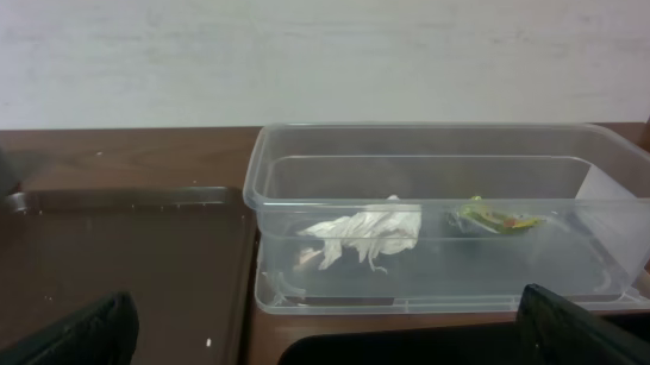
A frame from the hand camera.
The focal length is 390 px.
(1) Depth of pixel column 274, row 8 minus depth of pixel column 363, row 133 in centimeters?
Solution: By about 17.1 cm.
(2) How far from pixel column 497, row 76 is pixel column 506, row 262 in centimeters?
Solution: Looks like 38.4 cm.
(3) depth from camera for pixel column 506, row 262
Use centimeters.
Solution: The camera is 30.1 cm from pixel column 506, row 262.
